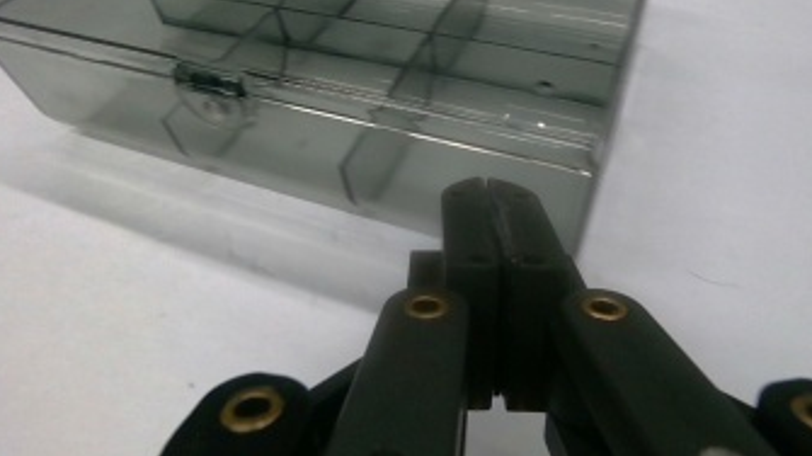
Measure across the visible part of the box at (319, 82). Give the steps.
True size ≈ 19.8 cm
Endpoints: (18, 82), (619, 82)
Size in pixels = 619 − 18 = 601 px
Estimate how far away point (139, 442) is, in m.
0.121
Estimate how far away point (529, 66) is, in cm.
19.6
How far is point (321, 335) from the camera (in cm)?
13.6
